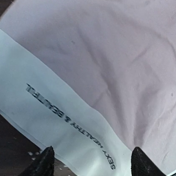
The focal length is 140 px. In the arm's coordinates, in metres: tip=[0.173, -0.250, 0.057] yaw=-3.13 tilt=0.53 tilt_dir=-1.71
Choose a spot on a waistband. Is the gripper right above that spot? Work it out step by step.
Waistband: pixel (36, 99)
Going straight down, the gripper lands at: (88, 135)
Error right in the image ≈ -0.055 m
Error up in the image ≈ 0.039 m
Image right, in the arm's axes = (cos(yaw), sin(yaw)) = (cos(-3.13), sin(-3.13)) = (-1.000, -0.012)
Image up, in the arm's axes = (-sin(yaw), cos(yaw)) = (0.012, -1.000)
Move = error right × image right + error up × image up = -0.055 × (-1.000, -0.012) + 0.039 × (0.012, -1.000) = (0.055, -0.038) m
Goal = tip + move = (0.173, -0.250) + (0.055, -0.038) = (0.228, -0.288) m
Length of the move = √(0.055² + (-0.038)²) = 0.067 m
Lined up (within 0.02 m)? 0.067 ≥ 0.02, so no
